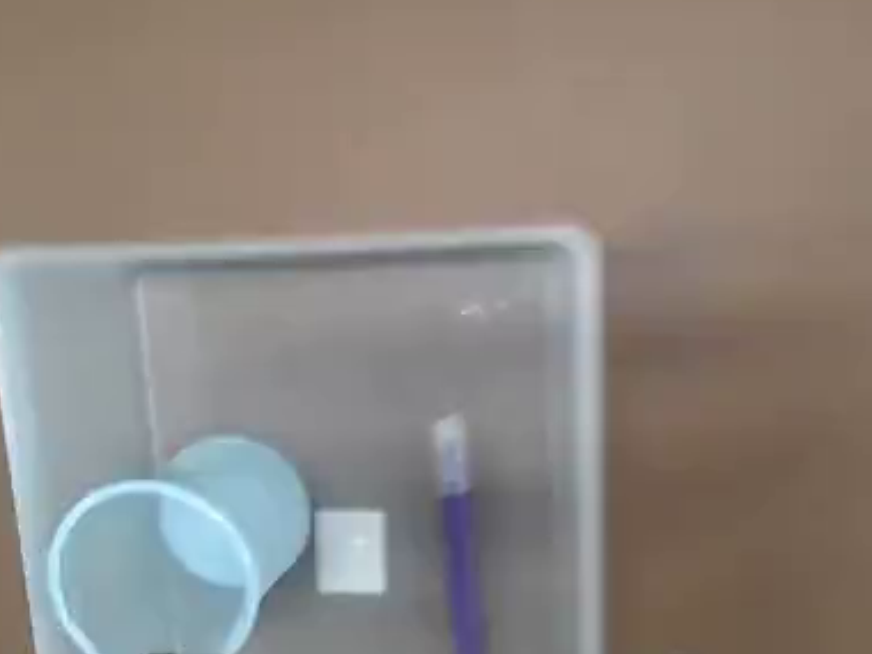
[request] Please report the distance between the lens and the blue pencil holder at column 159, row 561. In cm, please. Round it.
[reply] 47
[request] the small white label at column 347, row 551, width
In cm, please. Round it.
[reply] 4
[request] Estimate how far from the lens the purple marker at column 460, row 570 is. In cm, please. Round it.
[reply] 46
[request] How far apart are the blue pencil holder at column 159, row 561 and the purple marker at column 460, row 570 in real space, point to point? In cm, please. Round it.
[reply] 16
